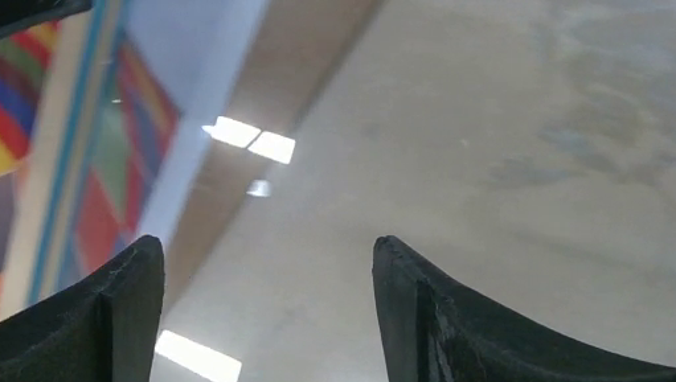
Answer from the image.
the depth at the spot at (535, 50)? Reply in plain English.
Estimated at 24.3 centimetres.
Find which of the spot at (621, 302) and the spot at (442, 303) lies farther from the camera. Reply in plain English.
The spot at (621, 302), it's more distant.
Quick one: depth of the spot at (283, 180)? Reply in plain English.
Roughly 26.1 centimetres.
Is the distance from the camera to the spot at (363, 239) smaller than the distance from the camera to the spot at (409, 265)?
no
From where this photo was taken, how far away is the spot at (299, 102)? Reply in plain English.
The spot at (299, 102) sits about 25.7 centimetres away.
